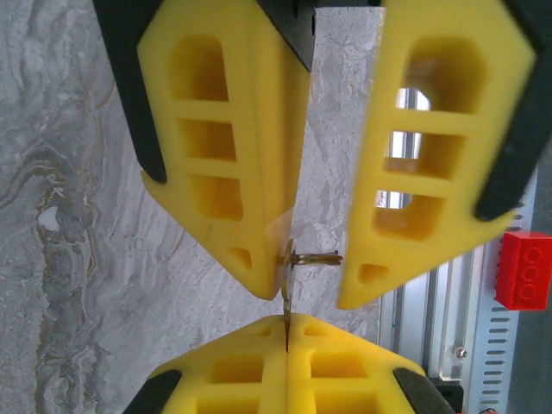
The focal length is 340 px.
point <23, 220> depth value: 29 cm
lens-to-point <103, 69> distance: 27 cm
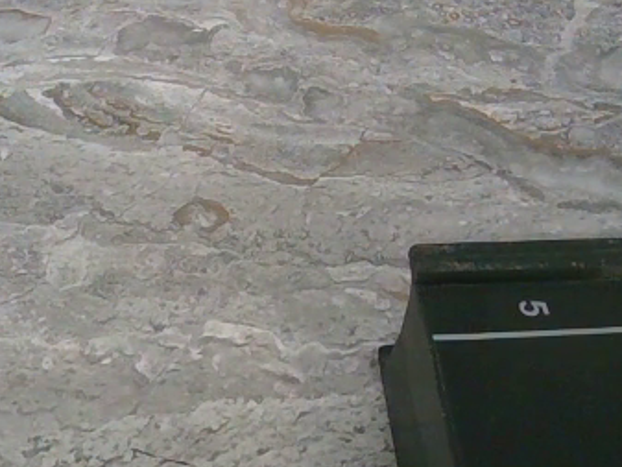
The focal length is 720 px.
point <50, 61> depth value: 23 cm
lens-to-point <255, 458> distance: 15 cm
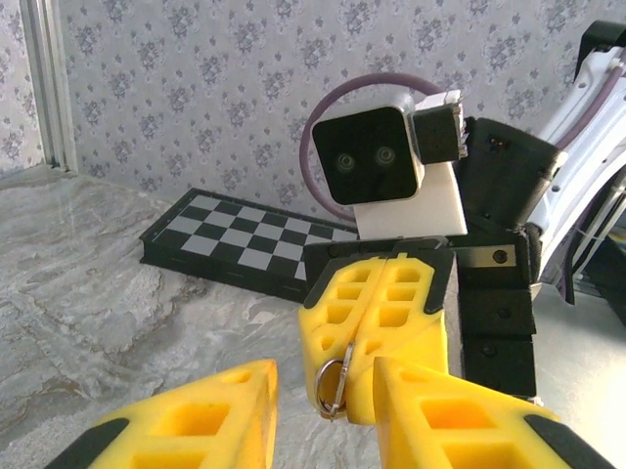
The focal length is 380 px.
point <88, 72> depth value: 69 cm
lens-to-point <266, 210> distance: 64 cm
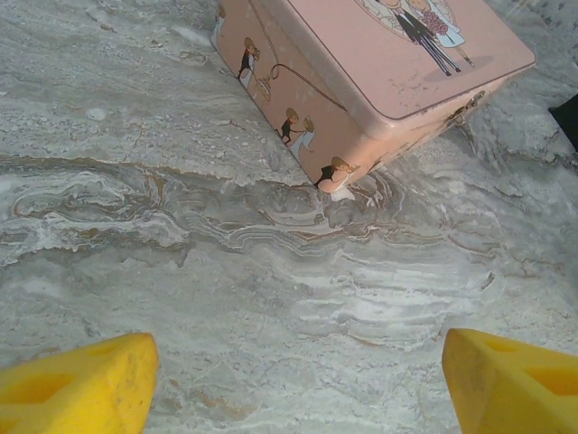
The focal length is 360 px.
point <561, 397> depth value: 6 cm
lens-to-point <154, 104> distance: 25 cm
